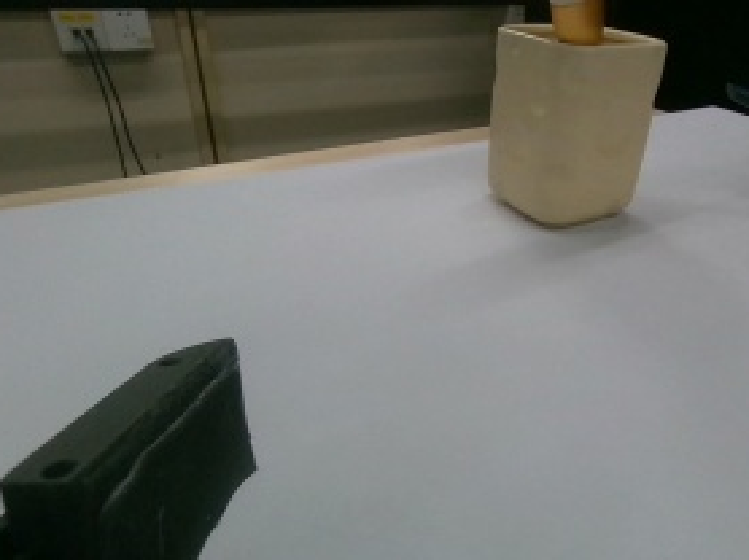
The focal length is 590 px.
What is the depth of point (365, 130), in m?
1.655
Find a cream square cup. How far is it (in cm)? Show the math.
Pixel: (572, 100)
Endpoints: (567, 223), (581, 46)
Size in pixels = √((581 − 567)² + (223 − 46)²) = 178 px
True size ≈ 10.2 cm
Depth = focal length × true size / size in pixels = 590 × 10.2 / 178 = 33.8 cm
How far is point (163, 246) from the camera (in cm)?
33.2
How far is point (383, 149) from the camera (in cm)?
56.2
